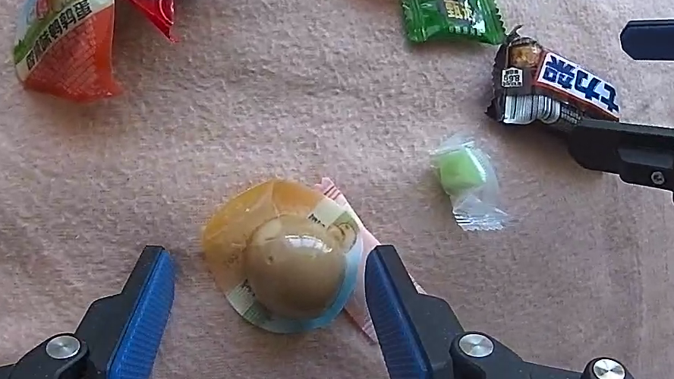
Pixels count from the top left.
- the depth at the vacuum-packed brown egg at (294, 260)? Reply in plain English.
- The estimated depth of the vacuum-packed brown egg at (294, 260) from the camera is 11.4 cm.
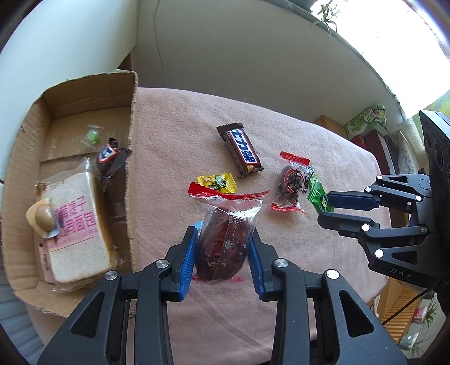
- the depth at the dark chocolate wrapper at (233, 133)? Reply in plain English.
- The estimated depth of the dark chocolate wrapper at (233, 133) from the camera is 21.5 cm.
